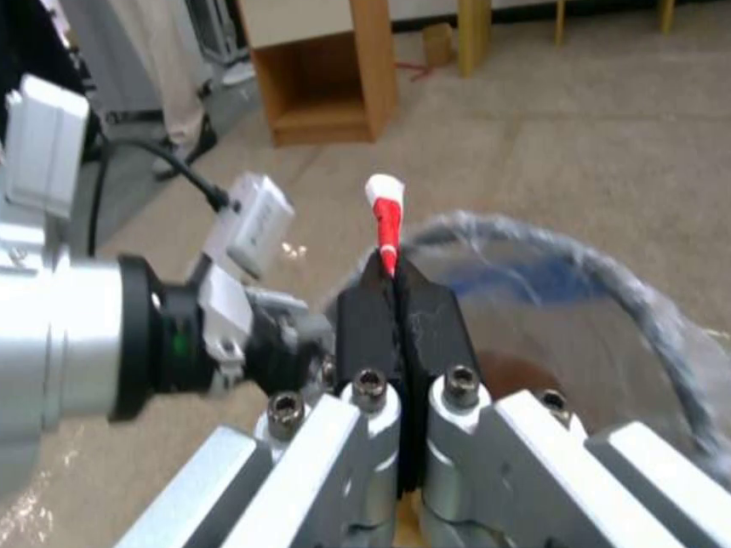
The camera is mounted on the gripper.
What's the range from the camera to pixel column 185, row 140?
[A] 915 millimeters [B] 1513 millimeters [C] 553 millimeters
[B] 1513 millimeters
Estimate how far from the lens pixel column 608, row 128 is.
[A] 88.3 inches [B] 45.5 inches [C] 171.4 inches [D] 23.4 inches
[B] 45.5 inches
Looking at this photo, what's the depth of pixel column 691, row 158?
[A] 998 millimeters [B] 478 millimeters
[A] 998 millimeters
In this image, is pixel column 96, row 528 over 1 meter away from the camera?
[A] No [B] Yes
[A] No
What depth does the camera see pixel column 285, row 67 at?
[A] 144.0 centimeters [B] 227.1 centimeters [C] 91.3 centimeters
[A] 144.0 centimeters
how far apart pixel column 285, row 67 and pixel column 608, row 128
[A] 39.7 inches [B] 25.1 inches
[A] 39.7 inches
